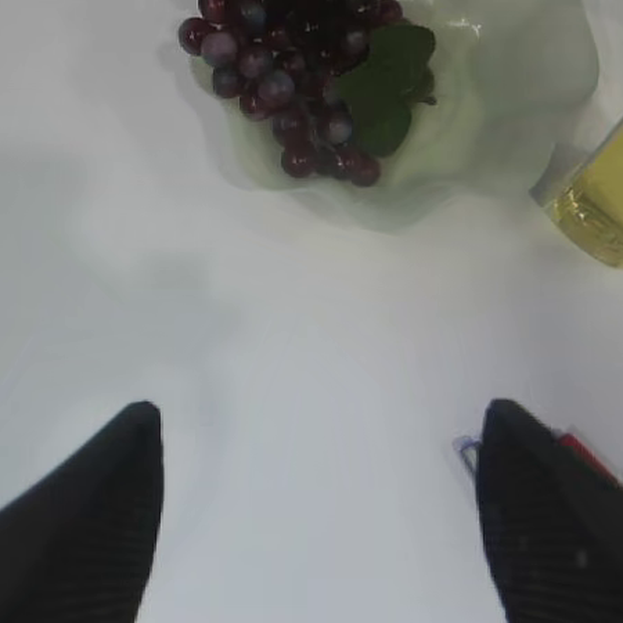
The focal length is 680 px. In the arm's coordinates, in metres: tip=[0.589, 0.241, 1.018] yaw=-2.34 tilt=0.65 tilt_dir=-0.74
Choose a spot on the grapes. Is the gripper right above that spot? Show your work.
Grapes: pixel (280, 42)
Going straight down, the gripper lands at: (320, 460)
Offset right in the picture ≈ -0.023 m
Offset up in the picture ≈ 0.214 m
Picture right, in the arm's axes = (cos(yaw), sin(yaw)) = (cos(-2.34), sin(-2.34)) = (-0.696, -0.718)
Picture up, in the arm's axes = (-sin(yaw), cos(yaw)) = (0.718, -0.696)
Move = offset right * picture right + offset up * picture up = -0.023 * (-0.696, -0.718) + 0.214 * (0.718, -0.696) = (0.170, -0.132) m
Goal = tip + move = (0.589, 0.241) + (0.170, -0.132) = (0.759, 0.109) m
Distance to move = sqrt(0.170^2 + (-0.132)^2) = 0.215 m
Lined up (within 0.02 m)? 0.215 >= 0.02, so no
